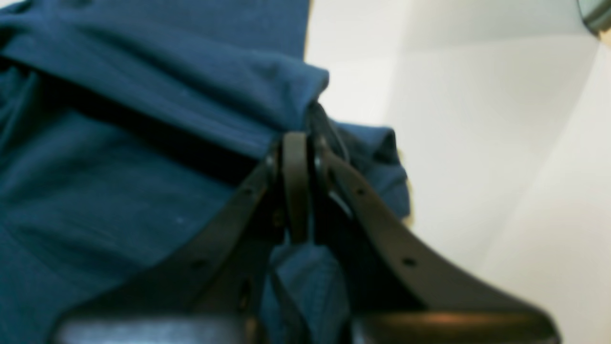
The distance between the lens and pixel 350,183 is 9 cm.
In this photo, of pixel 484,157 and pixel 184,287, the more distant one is pixel 484,157.
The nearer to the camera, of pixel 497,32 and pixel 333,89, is pixel 333,89.
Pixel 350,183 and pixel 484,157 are 14 cm apart.
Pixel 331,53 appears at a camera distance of 19 cm.
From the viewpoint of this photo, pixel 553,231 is 17 cm away.
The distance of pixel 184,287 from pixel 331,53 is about 18 cm.
